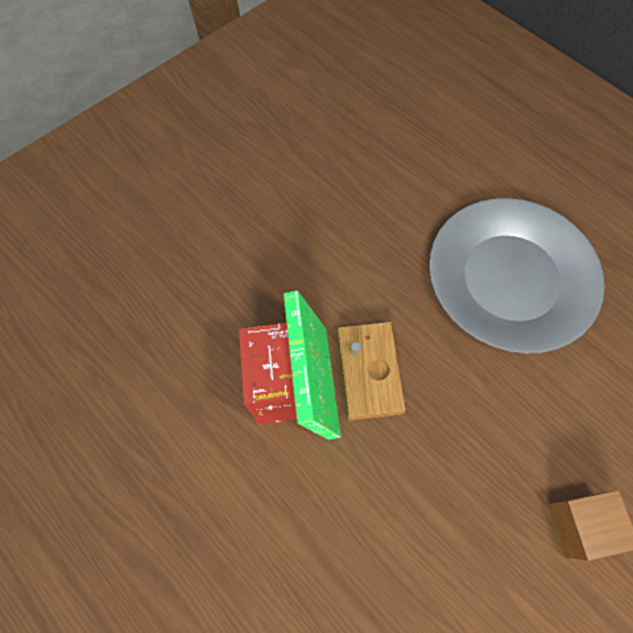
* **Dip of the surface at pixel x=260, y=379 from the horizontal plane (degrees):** 0
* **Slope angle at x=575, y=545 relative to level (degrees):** 89
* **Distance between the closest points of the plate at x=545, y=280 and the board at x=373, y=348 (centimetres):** 5.2
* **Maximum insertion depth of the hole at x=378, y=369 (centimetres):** 0.6
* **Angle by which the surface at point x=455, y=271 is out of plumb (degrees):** 67
